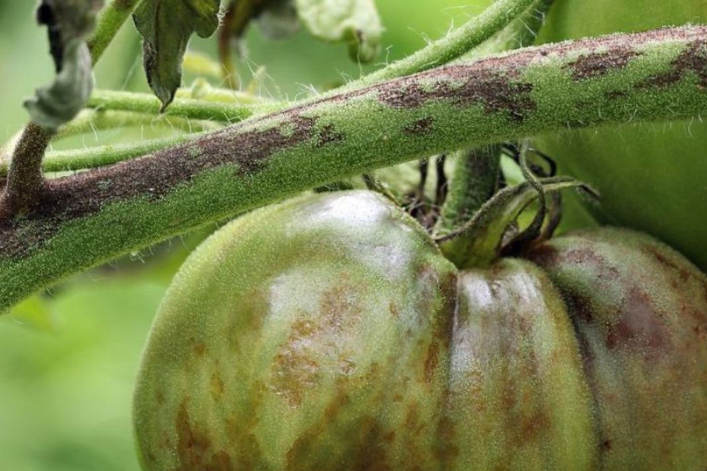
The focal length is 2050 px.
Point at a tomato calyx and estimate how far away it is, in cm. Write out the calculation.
Pixel: (504, 225)
Endpoints: (448, 259), (575, 180)
Span in pixels = √((575 - 448)² + (259 - 180)²) = 150 px
Physical span ≈ 2.0 cm
Depth = focal length × physical span / span in pixels = 2050 × 2.0 / 150 = 27.3 cm
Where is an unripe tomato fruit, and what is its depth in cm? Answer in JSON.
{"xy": [431, 402], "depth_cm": 24.9}
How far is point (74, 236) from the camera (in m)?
0.228
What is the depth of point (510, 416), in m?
0.251
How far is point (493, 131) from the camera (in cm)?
23.2
